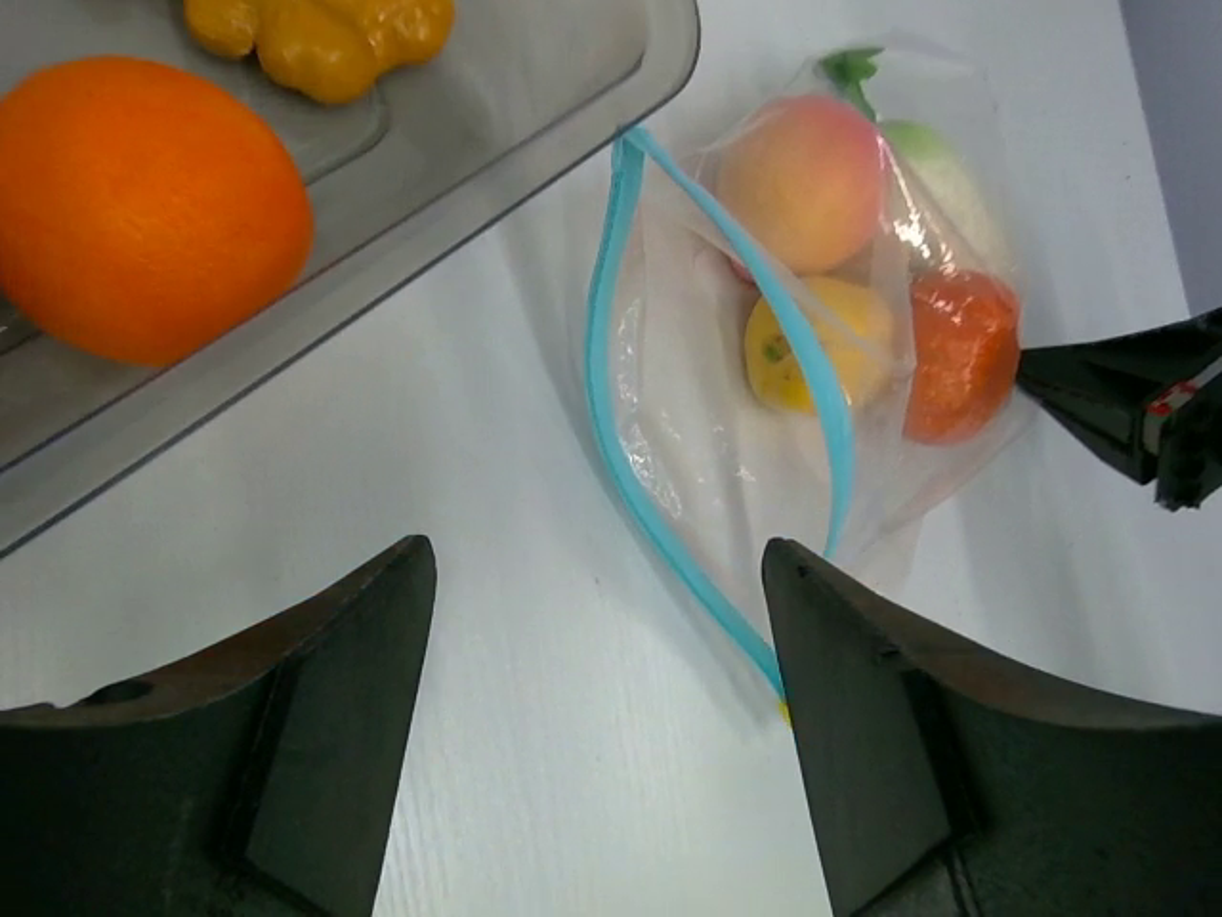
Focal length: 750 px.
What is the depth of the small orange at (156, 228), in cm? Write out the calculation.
Physical size ≈ 7.0 cm
Edge pixels: (156, 63), (156, 363)
Size in pixels = 363 − 63 = 300 px
Distance = focal length × physical size ÷ size in pixels = 750 × 7.0 ÷ 300 = 17.5 cm
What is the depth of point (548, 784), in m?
0.263
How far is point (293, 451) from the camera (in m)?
0.240
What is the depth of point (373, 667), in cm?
10.9
